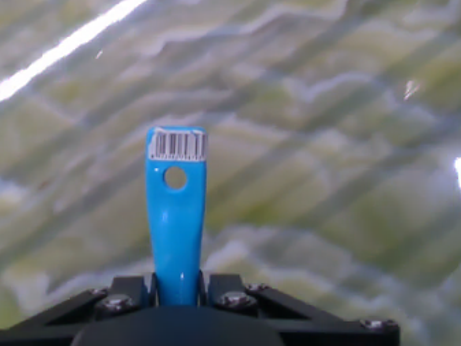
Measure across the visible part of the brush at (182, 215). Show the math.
True size ≈ 1.5 cm
Opposite edges: (148, 214), (204, 216)
Size in the image = √((204 − 148)² + (216 − 214)²) = 56 px
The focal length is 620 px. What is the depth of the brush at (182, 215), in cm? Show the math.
Distance = focal length × true size / size in the image = 620 × 1.5 / 56 = 16.6 cm
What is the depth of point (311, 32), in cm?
36.9
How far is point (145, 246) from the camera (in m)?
0.350
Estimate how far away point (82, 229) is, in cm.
35.7
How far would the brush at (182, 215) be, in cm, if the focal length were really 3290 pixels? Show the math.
Distance = focal length × true size / size in the image = 3290 × 1.5 / 56 = 88.1 cm
